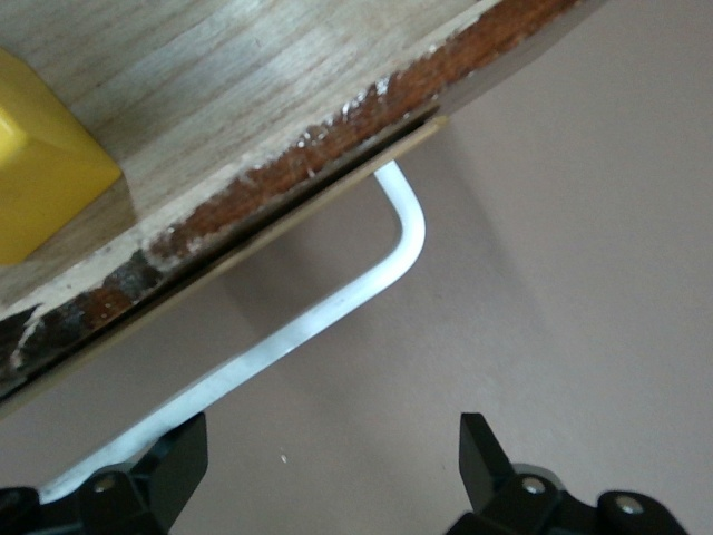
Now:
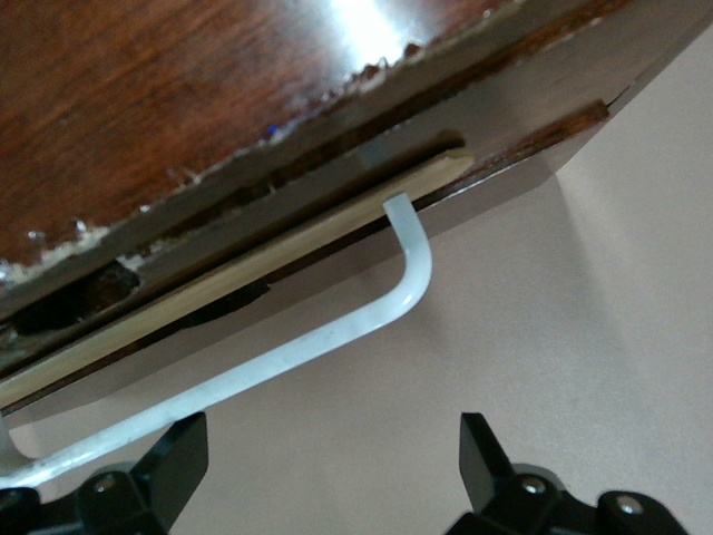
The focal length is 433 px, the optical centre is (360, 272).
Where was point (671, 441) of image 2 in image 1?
[515, 239]
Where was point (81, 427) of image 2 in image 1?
out of view
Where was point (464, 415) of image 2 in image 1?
on the gripper
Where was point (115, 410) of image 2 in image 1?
out of view
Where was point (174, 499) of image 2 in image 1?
on the gripper
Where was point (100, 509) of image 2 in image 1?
on the gripper
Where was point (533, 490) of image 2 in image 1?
on the gripper
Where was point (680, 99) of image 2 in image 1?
out of view
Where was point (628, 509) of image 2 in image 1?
on the gripper
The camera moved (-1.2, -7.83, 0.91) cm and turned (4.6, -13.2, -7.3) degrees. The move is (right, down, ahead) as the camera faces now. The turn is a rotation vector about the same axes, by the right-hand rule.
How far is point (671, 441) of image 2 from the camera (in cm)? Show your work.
Same point in image 1: (515, 239)
Lens distortion: small
Corrected for the turn = (515, 239) rotated by (-4.6, 13.2, 7.3) degrees = (641, 301)
Disparity in y = 301 − 441 = -140 px
Pixels from centre = 301 − 272 = 29 px
Depth = (focal length × move down − pixels from centre × move ahead) ÷ disparity = (433 × (-7.83) − 29 × 0.91) ÷ (-140) = (-3390.39 − 26.39) ÷ (-140) = -3416.78 ÷ (-140) = 24.4 cm
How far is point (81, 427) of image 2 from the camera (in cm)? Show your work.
Same point in image 1: out of view, so can't triangulate
Depth ≈ 30.5 cm
